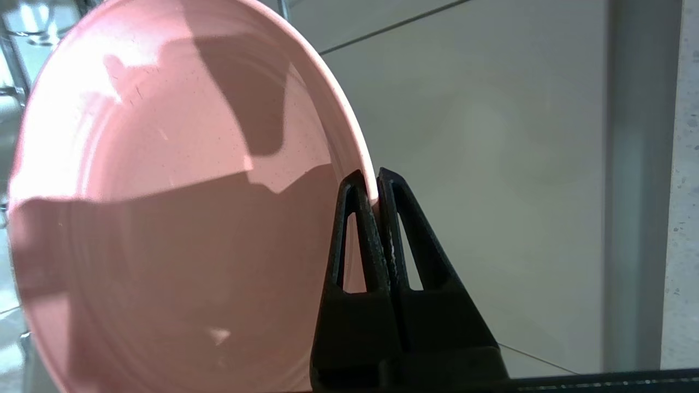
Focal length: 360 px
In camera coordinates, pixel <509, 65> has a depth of 269 millimetres.
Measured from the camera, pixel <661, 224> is 225 millimetres away.
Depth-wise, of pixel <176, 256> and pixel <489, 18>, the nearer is pixel <176, 256>.
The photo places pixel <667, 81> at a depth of 205 millimetres.
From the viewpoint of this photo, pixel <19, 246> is 161 millimetres away.
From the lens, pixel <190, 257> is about 182 millimetres away.
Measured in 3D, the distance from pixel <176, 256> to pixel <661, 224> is 292 millimetres.
